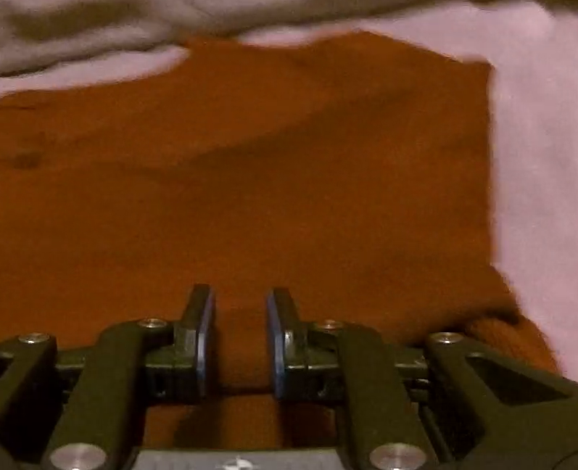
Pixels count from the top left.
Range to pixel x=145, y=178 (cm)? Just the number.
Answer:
23.6
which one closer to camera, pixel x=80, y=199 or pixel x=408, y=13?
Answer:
pixel x=80, y=199
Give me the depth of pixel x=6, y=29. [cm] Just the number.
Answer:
34.7
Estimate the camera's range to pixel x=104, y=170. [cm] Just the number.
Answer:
24.4
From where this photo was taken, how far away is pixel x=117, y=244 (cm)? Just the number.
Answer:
20.6
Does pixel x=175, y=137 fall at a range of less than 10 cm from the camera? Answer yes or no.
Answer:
no
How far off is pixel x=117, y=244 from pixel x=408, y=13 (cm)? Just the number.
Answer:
27.8
